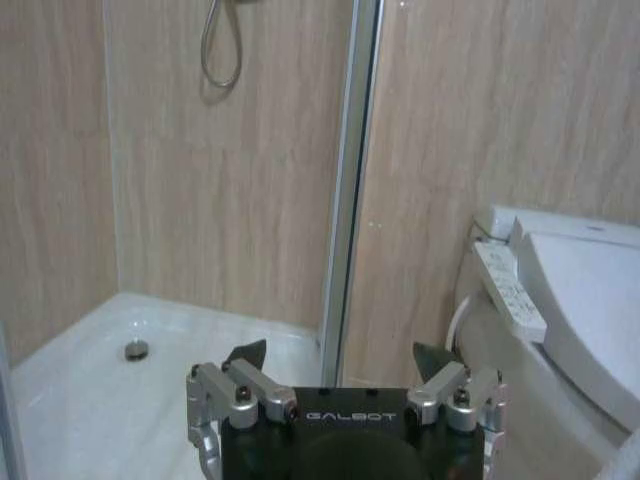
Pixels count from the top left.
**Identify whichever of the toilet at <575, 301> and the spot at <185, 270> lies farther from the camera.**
The spot at <185, 270>

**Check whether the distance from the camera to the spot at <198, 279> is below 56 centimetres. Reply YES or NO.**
NO

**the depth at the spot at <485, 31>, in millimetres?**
992 millimetres

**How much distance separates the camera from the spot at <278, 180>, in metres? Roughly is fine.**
1.12 metres

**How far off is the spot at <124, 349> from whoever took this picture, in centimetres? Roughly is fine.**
107 centimetres

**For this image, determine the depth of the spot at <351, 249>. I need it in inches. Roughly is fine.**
30 inches

